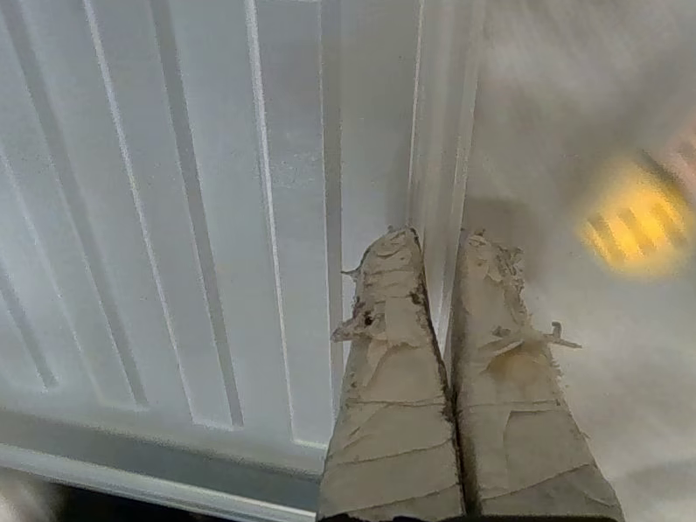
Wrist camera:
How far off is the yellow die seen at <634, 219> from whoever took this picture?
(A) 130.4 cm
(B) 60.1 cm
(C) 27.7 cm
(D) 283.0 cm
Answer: (C) 27.7 cm
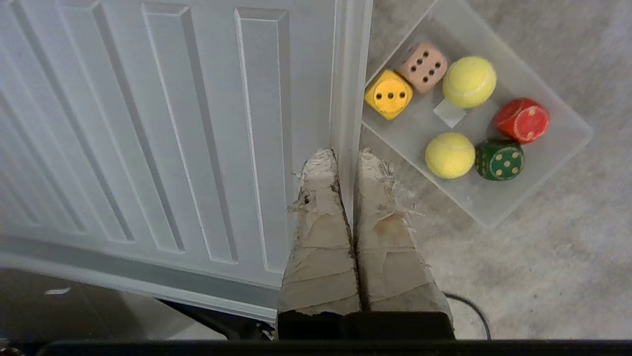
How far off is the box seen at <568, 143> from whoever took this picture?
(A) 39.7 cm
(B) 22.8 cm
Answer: (A) 39.7 cm
